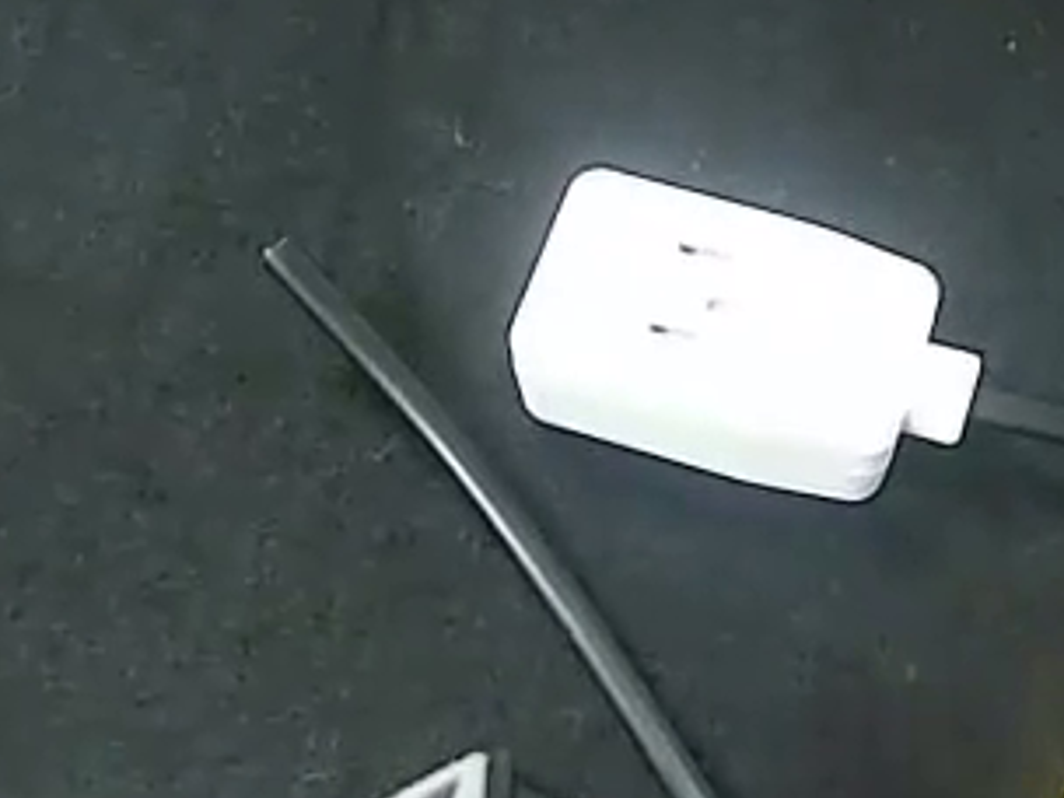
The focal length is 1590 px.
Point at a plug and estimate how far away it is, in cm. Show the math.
Location: (698, 330)
Edge pixels: (529, 281), (966, 406)
Size in the image = √((966 - 529)² + (406 - 281)²) = 455 px
Real size ≈ 5.6 cm
Depth = focal length · real size / size in the image = 1590 · 5.6 / 455 = 19.6 cm
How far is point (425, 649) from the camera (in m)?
0.203
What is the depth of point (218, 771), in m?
0.199
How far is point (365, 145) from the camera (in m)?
0.230
